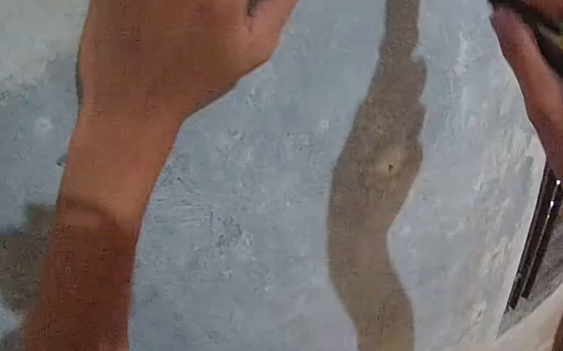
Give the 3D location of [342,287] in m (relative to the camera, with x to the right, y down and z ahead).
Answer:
(0.058, 0.110, 0.387)

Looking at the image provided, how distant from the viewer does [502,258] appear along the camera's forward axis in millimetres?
522

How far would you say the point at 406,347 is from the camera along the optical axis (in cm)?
53.2

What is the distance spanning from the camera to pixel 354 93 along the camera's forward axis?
274 mm

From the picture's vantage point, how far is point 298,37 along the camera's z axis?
0.24 metres

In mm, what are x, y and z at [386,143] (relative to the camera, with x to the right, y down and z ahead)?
(82, -25, 314)

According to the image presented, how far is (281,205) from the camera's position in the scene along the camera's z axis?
30.2cm

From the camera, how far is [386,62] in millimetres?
272

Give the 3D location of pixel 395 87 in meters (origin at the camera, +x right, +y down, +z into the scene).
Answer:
(0.082, -0.065, 0.288)

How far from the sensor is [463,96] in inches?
12.65

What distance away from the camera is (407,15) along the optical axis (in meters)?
0.26

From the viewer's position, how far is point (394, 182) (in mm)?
341
